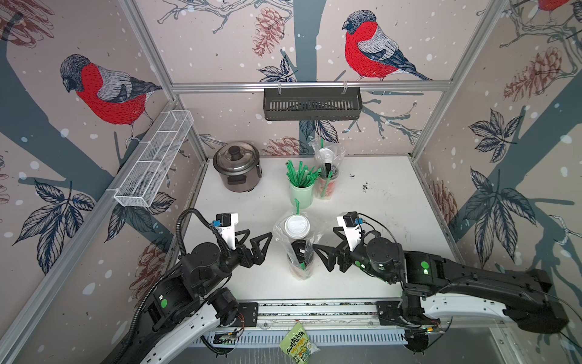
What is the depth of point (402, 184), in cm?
111.5
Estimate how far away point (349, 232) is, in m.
0.55
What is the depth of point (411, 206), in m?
1.03
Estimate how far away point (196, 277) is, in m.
0.45
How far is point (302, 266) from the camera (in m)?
0.67
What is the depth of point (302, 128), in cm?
115.8
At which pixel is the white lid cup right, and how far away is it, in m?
(327, 154), 0.996 m
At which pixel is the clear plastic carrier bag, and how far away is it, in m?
(329, 155), 0.992 m
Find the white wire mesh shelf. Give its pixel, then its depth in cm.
(172, 125), 93.1 cm
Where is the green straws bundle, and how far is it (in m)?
(302, 177), 0.980 m
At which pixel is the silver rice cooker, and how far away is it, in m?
(238, 166), 0.944 m
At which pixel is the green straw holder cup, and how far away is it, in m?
(304, 195), 0.924 m
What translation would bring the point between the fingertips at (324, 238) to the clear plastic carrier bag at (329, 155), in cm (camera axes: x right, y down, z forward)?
6.3, -27.3, 35.1
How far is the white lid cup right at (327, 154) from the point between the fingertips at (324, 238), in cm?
45.5
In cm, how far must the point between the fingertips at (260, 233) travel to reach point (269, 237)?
5.2
